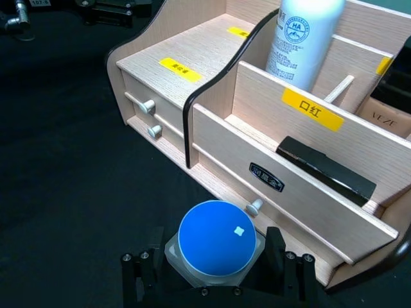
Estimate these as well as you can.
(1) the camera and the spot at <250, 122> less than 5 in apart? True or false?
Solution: false
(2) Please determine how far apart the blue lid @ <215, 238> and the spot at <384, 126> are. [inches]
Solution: It comes to 6.0 in.
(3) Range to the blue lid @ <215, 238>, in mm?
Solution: That's 171 mm.
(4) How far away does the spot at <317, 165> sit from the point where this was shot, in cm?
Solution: About 19.9 cm from the camera.
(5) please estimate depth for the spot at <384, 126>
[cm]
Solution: 19.1 cm.
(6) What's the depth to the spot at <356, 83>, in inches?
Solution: Its depth is about 8.5 in.
